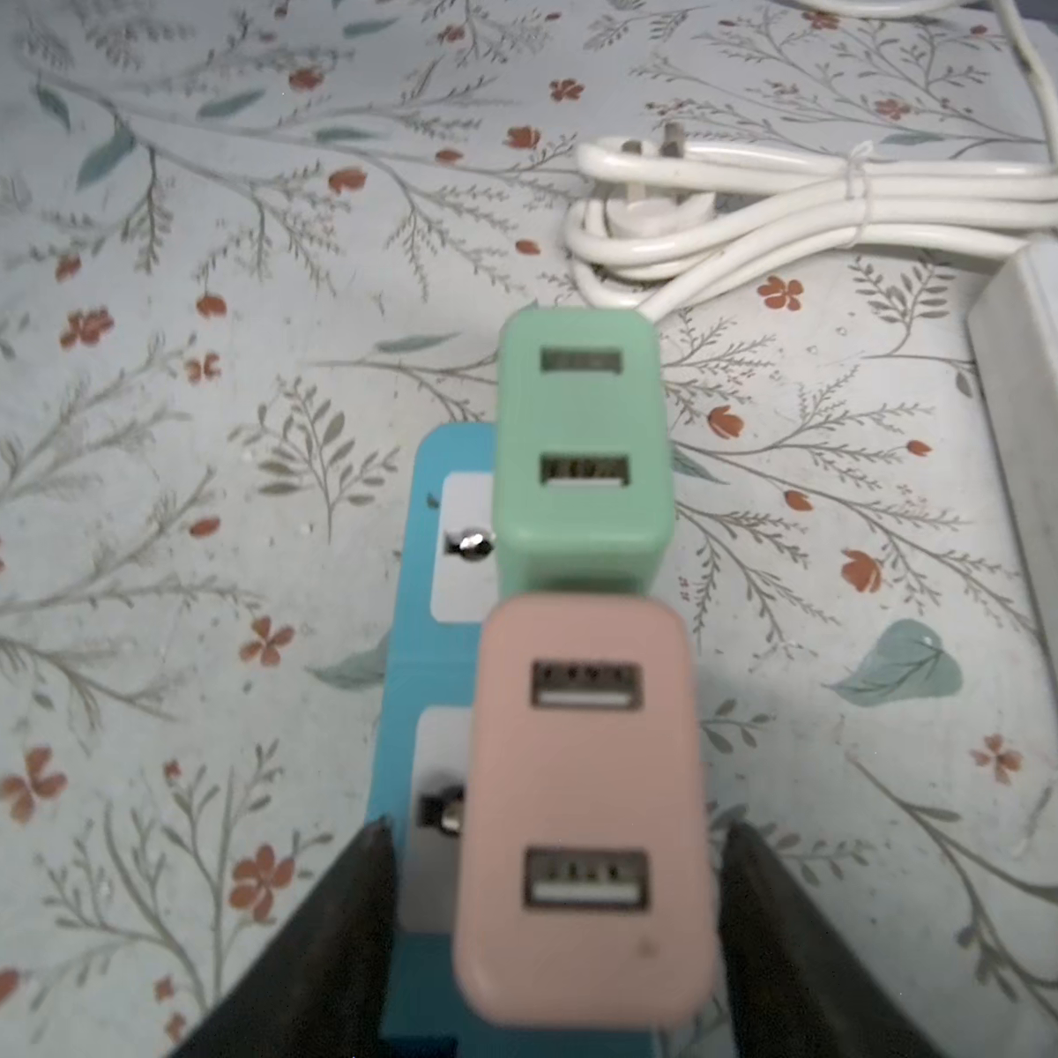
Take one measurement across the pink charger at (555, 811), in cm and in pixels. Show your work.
Actual span ~ 2.5 cm
Edges: (465, 811), (704, 811)
Span in the image = 704 - 465 = 239 px
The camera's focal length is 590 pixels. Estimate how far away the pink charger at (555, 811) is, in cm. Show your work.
Distance from the camera = focal length * actual span / span in the image = 590 * 2.5 / 239 = 6.2 cm
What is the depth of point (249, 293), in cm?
20.5
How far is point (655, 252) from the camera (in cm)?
18.5
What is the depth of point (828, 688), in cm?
14.7
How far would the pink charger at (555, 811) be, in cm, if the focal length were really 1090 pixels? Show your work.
Distance from the camera = focal length * actual span / span in the image = 1090 * 2.5 / 239 = 11.4 cm
